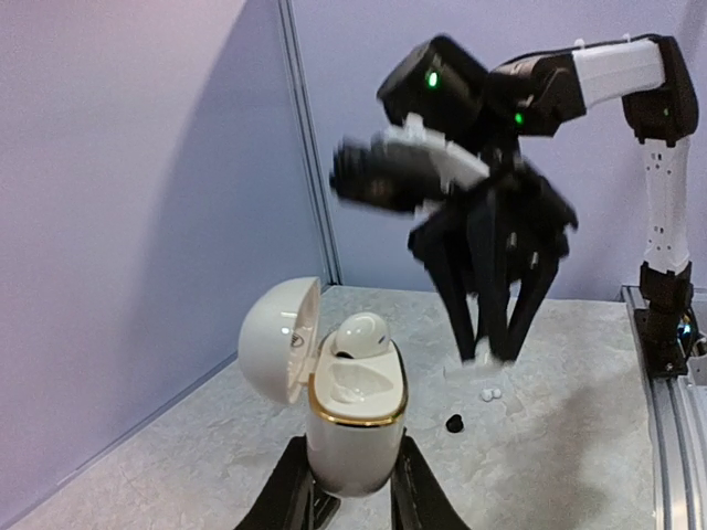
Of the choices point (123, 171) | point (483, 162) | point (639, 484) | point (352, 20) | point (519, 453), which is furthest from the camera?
point (352, 20)

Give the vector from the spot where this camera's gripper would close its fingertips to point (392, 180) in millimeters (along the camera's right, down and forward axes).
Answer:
(20, -91, 87)

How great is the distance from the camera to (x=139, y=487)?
0.40 m

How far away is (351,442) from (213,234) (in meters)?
0.69

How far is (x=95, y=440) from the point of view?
470mm

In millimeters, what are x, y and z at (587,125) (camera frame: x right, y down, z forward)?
(465, -264, 607)

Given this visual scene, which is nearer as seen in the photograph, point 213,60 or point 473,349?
point 473,349

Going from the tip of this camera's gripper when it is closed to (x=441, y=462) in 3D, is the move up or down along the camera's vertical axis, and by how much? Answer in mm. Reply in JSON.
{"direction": "down", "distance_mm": 187}

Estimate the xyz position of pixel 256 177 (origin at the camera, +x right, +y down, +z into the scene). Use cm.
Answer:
(-20.5, -18.1, 79.8)

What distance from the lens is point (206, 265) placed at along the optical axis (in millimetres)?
688

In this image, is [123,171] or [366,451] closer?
[366,451]

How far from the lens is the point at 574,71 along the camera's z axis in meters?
0.24

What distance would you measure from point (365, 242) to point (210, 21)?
64.8cm

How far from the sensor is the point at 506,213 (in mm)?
189

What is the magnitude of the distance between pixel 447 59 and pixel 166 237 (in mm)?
554

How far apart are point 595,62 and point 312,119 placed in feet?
2.46

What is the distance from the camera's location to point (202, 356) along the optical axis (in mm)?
677

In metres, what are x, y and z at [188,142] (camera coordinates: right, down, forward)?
(-0.302, -0.218, 0.637)

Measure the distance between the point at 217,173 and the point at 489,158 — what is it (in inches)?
23.50

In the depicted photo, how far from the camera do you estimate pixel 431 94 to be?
0.758ft

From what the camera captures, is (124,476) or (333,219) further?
(333,219)

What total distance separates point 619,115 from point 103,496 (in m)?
1.08

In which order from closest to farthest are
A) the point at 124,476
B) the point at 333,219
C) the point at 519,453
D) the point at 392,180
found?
the point at 392,180 < the point at 519,453 < the point at 124,476 < the point at 333,219

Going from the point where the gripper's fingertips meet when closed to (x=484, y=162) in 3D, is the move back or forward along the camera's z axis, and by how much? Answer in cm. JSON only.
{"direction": "forward", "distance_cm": 14.1}

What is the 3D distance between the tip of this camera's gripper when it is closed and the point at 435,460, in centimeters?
37.3

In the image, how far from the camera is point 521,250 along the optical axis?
19.3cm

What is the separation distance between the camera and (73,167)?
45.2 centimetres
